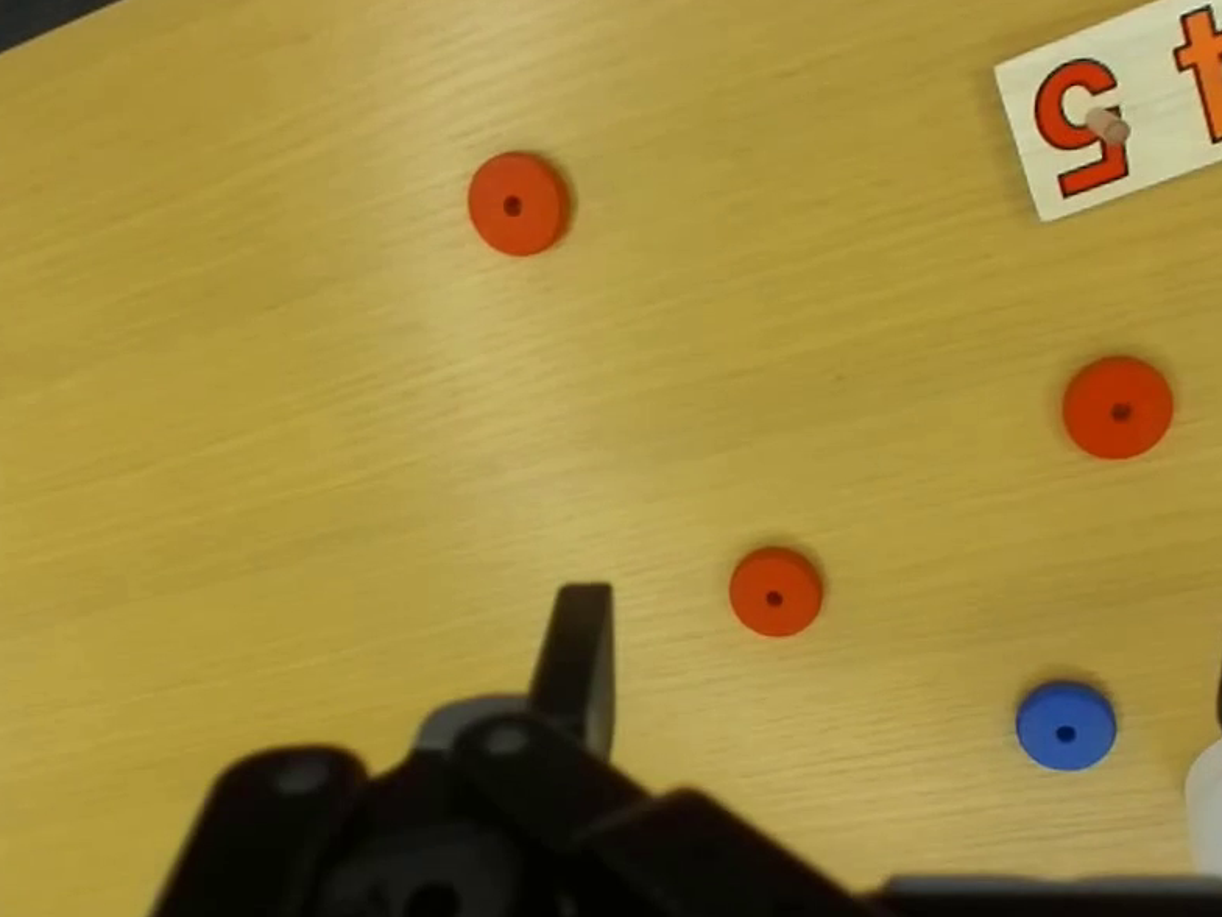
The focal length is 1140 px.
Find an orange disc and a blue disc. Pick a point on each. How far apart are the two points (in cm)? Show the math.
Orange disc: pixel (519, 201), depth ~ 42.5 cm
Blue disc: pixel (1066, 724), depth ~ 45.7 cm
Gap across the image ~ 29.4 cm
Depth gap = 45.7 - 42.5 = 3.2 cm
Distance = sqrt(gap across the image**2 + depth gap**2) = sqrt(29.4**2 + 3.2**2) = 29.6 cm
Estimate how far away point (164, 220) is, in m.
0.457
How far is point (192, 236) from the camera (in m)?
0.457
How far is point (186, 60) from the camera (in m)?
0.430
